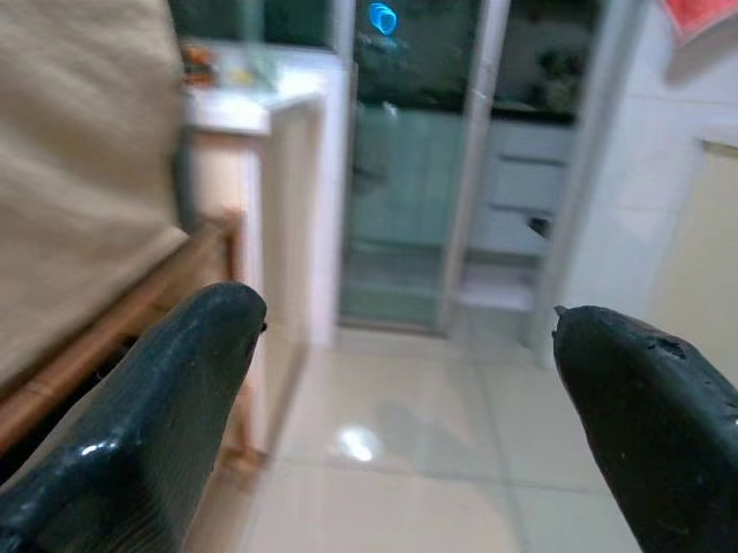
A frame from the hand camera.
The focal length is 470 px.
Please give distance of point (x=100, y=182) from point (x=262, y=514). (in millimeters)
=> Just about 735 millimetres.
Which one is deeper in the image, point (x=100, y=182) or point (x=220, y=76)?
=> point (x=220, y=76)
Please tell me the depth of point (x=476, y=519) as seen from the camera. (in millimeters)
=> 910 millimetres or so.
